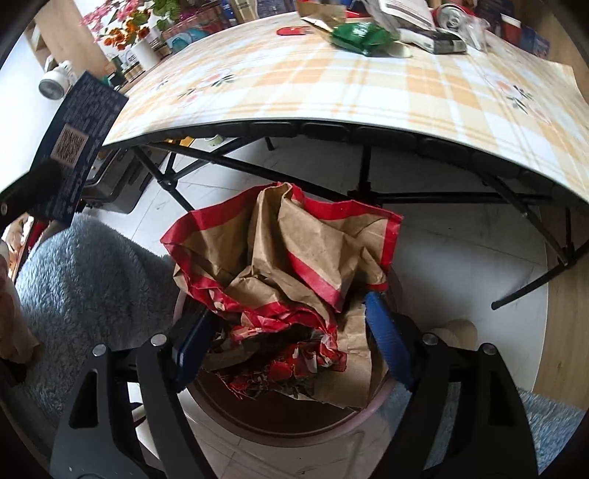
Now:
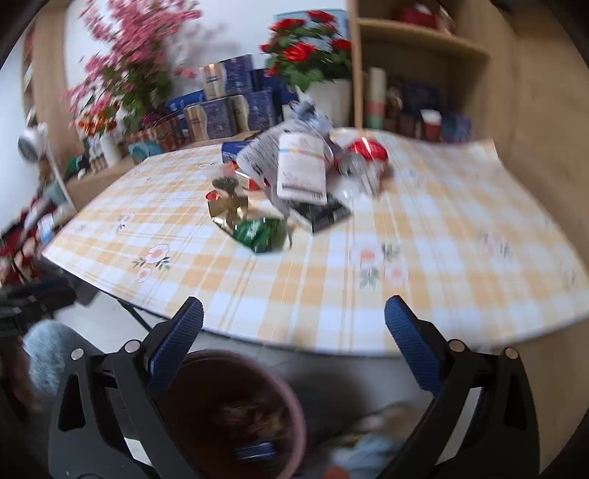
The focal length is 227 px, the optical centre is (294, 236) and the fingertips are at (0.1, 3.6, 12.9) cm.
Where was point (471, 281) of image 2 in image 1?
out of view
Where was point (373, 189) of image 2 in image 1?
[481, 43]
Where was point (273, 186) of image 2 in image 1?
[374, 5]
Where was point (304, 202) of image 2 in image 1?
[414, 26]
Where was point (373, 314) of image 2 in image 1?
[540, 138]
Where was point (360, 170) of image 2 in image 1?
[464, 22]
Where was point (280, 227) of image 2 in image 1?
[393, 38]
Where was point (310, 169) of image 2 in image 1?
[413, 1]
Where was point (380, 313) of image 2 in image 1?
[544, 140]
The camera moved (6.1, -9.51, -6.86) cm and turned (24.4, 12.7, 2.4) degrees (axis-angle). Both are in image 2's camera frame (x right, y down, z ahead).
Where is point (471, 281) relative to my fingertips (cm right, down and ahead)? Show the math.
In image 1: out of view, so can't triangulate
Estimated depth ≈ 18.9 cm
Right of the camera ≈ 19.3 cm
Down from the camera ≈ 4.9 cm
From the fingertips = (right, down, depth) − fingertips = (19.3, 4.9, 18.9) − (0.1, 3.6, 12.9) = (19.2, 1.3, 6.0) cm
Would closing now pinch that exact spot? no
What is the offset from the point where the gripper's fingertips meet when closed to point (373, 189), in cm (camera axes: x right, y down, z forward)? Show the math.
In image 1: (481, 43)
Lens distortion: too large to triangulate
Estimated depth ≈ 32.1 cm
Right of the camera ≈ 11.8 cm
Down from the camera ≈ -7.1 cm
From the fingertips = (right, down, depth) − fingertips = (11.8, -7.1, 32.1) − (0.1, 3.6, 12.9) = (11.7, -10.7, 19.2) cm
Would closing now pinch that exact spot? no
